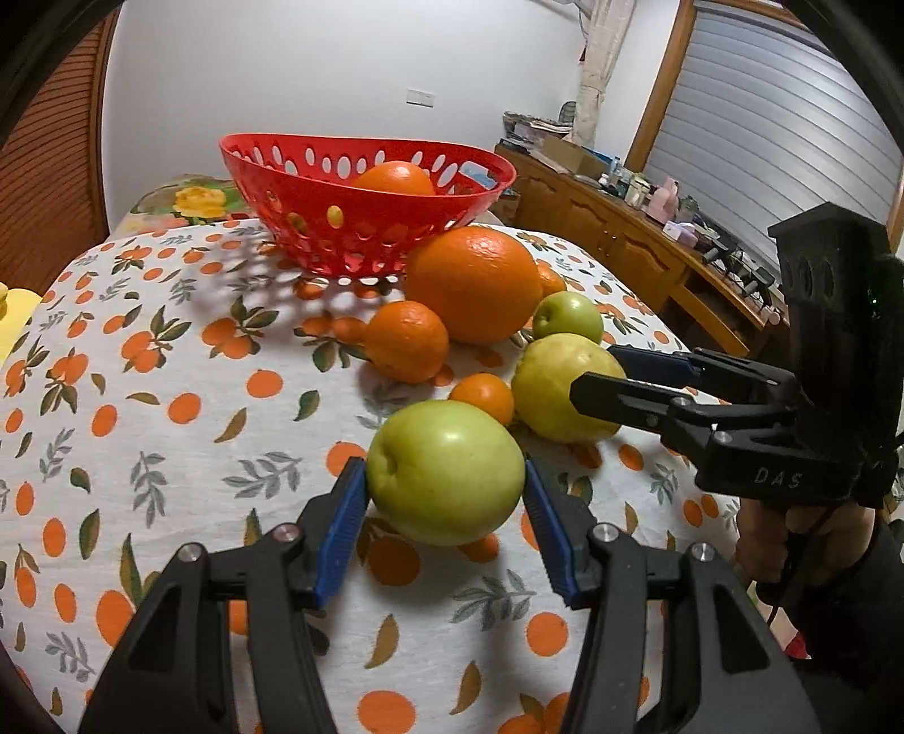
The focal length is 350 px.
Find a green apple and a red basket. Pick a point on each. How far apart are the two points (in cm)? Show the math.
Green apple: pixel (444, 464), depth ≈ 9.4 cm
Red basket: pixel (334, 227), depth ≈ 18.7 cm
Offset in the image plane ≈ 13.2 cm
Depth offset = 18.7 − 9.4 = 9.3 cm
Straight-line distance = √(offset in the image plane² + depth offset²) = √(13.2² + 9.3²) = 16.1 cm
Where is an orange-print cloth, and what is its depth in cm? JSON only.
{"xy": [190, 385], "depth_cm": 15.3}
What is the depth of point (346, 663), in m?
0.089
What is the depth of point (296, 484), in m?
0.137
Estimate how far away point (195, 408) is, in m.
0.145
